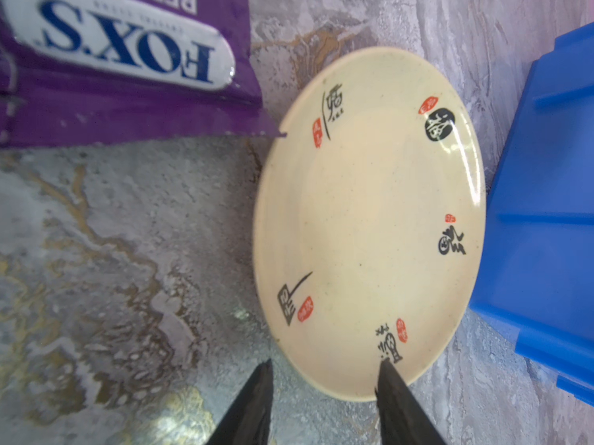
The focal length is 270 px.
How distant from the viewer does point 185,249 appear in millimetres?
96

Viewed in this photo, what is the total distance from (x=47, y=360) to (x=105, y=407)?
0.021 metres

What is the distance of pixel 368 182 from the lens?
0.130 m

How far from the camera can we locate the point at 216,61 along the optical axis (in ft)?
0.254

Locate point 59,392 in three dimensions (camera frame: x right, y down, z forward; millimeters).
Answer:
(-67, 45, 84)

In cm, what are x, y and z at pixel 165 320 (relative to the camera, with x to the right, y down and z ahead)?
(-4.3, 3.1, 9.5)

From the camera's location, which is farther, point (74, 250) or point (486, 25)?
point (486, 25)

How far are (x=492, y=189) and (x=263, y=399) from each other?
206 millimetres

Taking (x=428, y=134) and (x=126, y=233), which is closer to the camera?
(x=126, y=233)

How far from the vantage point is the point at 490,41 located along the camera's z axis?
7.08 inches

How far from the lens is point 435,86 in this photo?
0.130 meters

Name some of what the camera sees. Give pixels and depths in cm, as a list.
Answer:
- cream plate (368, 220): 13.3 cm

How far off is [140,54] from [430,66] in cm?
12.0

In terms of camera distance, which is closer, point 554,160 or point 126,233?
point 126,233

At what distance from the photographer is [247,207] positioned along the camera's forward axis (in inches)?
4.14

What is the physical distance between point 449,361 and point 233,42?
22.1cm

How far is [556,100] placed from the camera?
0.176 m

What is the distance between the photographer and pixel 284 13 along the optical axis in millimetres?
107
